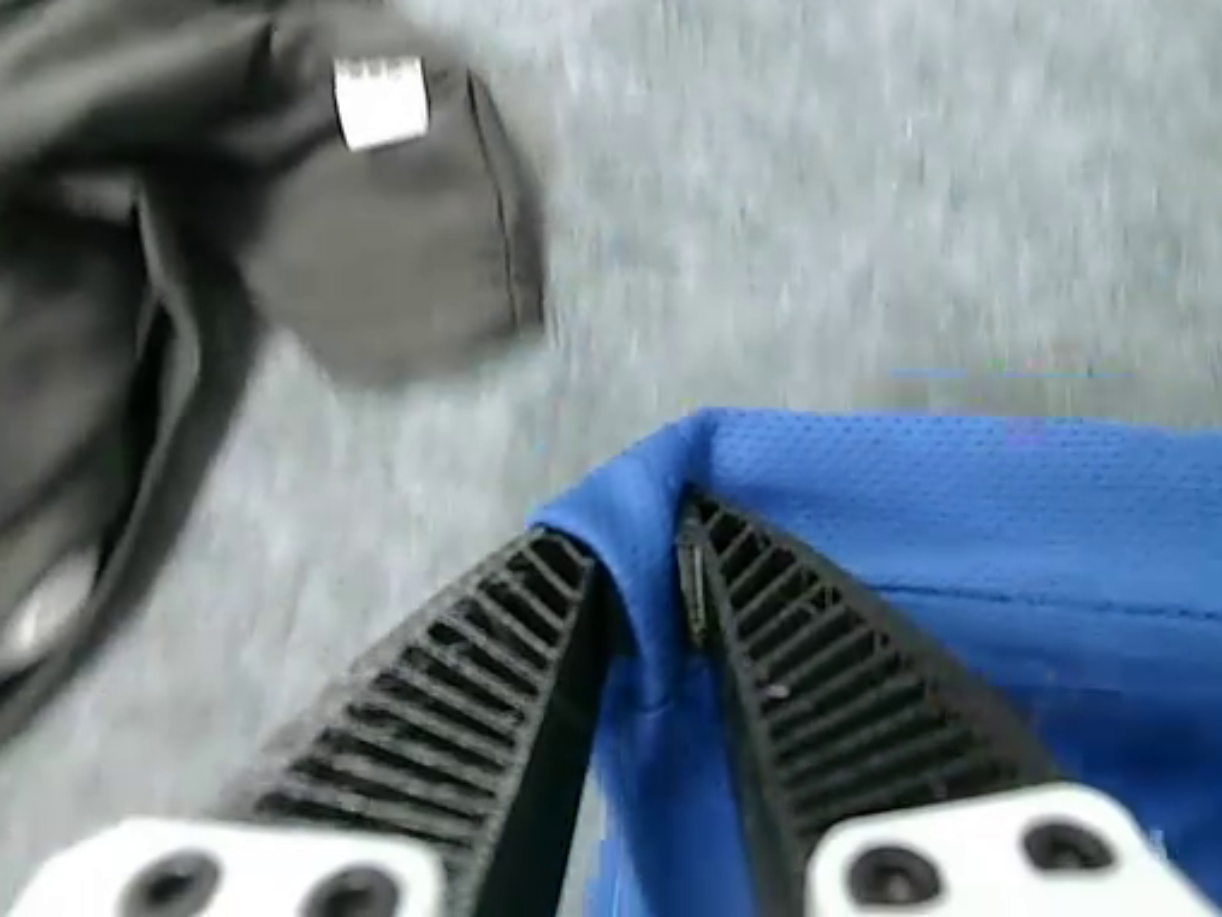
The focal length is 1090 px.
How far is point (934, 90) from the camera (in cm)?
20.3
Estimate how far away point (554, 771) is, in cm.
9.6
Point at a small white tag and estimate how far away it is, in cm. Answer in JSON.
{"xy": [381, 92], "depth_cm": 20.6}
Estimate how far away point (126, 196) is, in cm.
19.9
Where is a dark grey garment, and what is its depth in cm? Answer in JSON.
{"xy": [162, 164], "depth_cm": 20.4}
